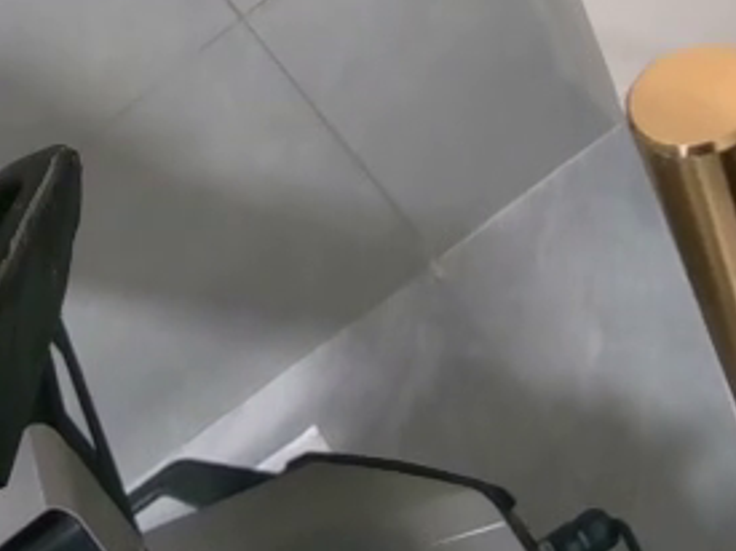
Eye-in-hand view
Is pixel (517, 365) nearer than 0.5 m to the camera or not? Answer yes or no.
no
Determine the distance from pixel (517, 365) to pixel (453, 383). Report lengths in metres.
approximately 0.079 m
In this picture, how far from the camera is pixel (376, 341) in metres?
approximately 1.049 m
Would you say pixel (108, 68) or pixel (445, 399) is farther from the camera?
pixel (445, 399)
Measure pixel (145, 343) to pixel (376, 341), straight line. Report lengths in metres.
approximately 0.269 m
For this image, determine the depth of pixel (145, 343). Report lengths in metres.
approximately 0.944 m
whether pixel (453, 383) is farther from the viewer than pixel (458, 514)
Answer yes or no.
yes
